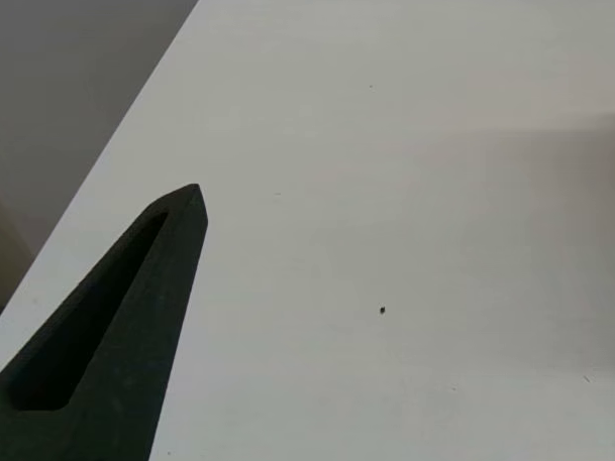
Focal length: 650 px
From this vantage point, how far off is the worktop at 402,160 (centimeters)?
It's 45.8 cm away.
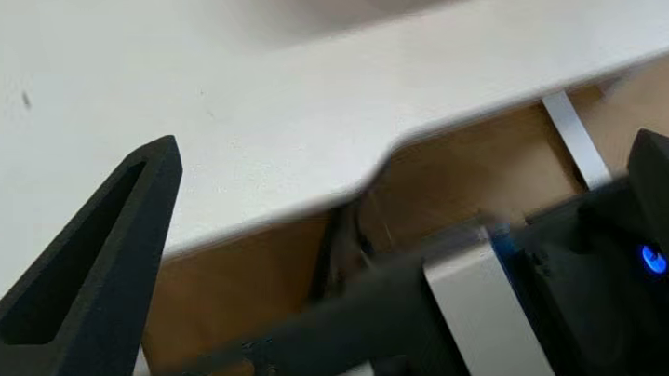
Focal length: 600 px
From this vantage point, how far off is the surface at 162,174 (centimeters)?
It's 11.2 cm away.
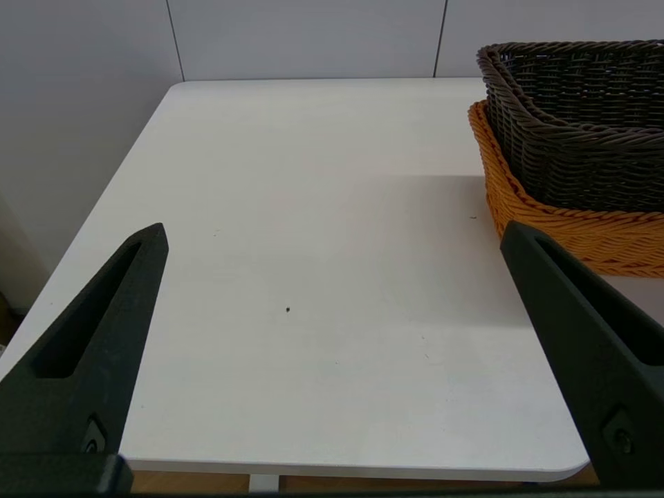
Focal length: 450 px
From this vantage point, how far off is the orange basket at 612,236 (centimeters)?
It's 34.6 cm away.
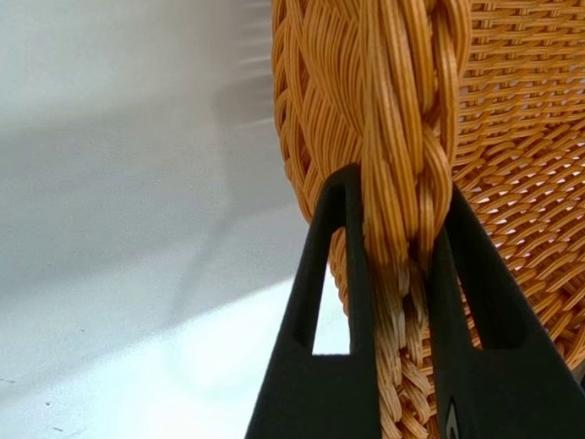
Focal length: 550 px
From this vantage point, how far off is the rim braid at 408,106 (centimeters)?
It's 8.7 cm away.
